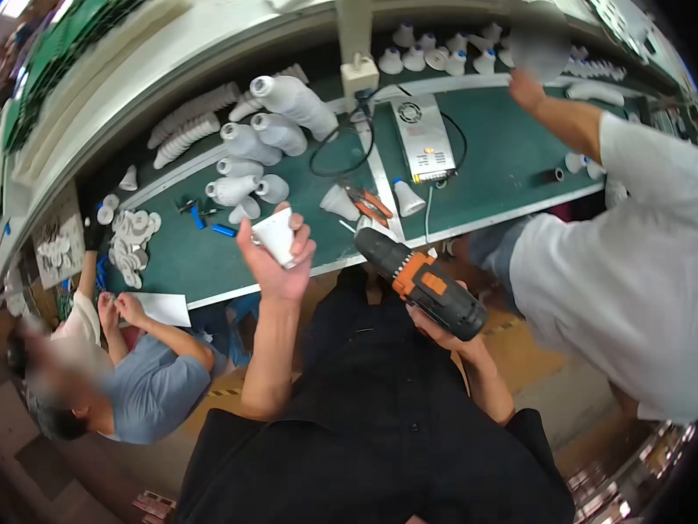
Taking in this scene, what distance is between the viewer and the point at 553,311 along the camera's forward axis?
0.486 meters

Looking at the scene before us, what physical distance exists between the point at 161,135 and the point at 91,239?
466 mm

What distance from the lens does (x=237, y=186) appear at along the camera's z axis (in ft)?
1.705

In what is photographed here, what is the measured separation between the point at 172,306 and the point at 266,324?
567 millimetres

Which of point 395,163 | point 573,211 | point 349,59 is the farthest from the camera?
point 573,211

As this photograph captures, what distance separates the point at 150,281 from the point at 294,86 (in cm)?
78.2

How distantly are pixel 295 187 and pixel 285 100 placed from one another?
336 mm

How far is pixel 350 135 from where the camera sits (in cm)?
64.1

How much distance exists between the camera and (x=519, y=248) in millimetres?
625

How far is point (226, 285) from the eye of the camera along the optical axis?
0.717 m

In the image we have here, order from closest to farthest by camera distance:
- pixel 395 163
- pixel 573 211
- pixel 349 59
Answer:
1. pixel 349 59
2. pixel 395 163
3. pixel 573 211

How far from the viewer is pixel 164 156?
0.618 meters

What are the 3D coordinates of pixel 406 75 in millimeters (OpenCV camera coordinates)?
(175, -525, 617)

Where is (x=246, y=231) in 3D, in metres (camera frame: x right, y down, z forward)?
(-0.134, -0.040, 0.333)

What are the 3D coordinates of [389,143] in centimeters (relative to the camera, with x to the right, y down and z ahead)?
(10.9, -30.1, 63.5)

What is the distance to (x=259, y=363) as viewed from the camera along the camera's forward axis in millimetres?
374

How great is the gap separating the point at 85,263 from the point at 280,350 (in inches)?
34.44

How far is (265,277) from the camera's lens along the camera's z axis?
35.3 centimetres

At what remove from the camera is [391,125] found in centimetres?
62.3

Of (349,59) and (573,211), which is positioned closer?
(349,59)

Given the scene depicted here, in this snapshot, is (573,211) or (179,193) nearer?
(179,193)

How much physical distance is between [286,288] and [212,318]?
73.8 centimetres

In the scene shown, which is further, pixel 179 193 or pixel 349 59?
pixel 179 193
